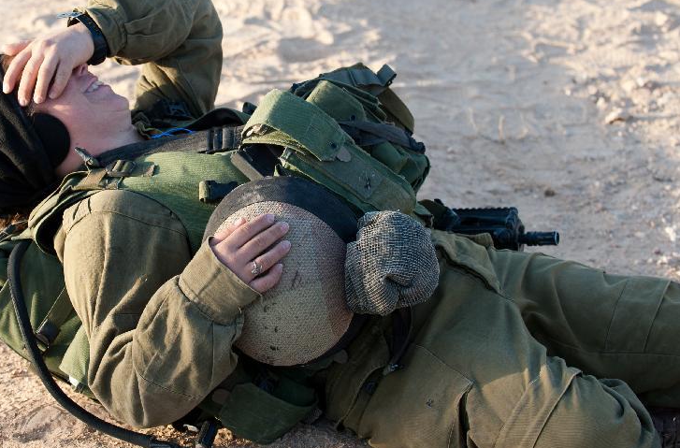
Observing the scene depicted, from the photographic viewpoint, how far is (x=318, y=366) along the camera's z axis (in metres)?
2.54

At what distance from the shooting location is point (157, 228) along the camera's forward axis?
8.00ft

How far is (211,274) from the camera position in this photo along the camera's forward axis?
216cm

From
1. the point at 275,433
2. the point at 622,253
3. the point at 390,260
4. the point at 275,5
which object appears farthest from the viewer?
the point at 275,5

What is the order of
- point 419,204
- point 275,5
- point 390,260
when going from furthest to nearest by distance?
1. point 275,5
2. point 419,204
3. point 390,260

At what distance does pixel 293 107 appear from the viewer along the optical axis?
8.47 feet

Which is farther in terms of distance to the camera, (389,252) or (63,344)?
(63,344)

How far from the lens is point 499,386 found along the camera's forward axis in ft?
7.77

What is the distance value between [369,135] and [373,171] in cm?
27

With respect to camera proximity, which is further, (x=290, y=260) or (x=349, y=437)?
(x=349, y=437)

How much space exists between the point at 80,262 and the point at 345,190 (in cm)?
79

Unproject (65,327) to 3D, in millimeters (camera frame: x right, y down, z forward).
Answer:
(-865, 328, 2699)

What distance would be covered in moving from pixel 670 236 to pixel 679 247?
104 millimetres

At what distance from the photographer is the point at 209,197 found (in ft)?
8.19

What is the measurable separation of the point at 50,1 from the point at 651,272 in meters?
5.15

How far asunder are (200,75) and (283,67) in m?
2.03

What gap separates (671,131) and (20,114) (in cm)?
365

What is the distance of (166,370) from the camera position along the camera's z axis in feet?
7.32

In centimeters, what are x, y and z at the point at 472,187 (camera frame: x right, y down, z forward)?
(71, -20, 463)

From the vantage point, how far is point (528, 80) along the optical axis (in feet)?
18.1

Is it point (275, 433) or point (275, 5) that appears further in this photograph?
point (275, 5)

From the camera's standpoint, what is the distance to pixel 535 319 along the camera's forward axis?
2803 mm

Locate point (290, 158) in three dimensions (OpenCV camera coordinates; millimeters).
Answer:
(-145, -192, 2519)
